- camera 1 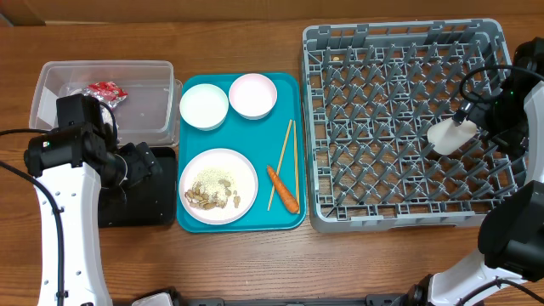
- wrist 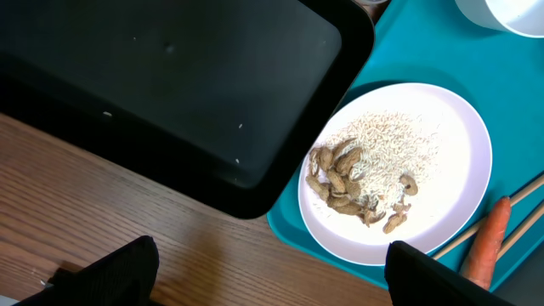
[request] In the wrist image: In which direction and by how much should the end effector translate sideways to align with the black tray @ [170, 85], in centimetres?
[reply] left: 8.6
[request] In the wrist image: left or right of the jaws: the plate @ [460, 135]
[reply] right
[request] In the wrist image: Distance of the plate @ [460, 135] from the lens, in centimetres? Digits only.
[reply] 26.2
